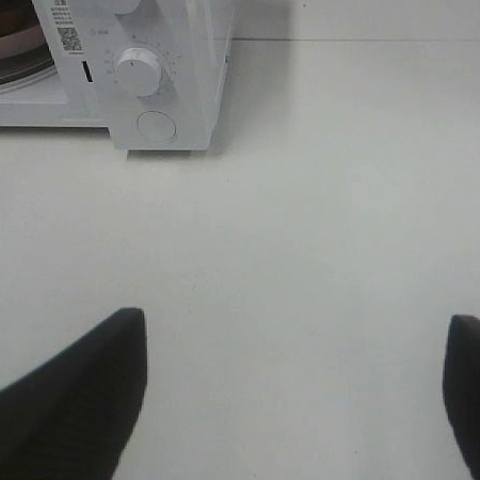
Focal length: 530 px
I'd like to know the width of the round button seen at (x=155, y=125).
Side to side, the width of the round button seen at (x=155, y=125) is about 3.4 cm.
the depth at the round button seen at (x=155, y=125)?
The round button seen at (x=155, y=125) is at a depth of 49.6 cm.
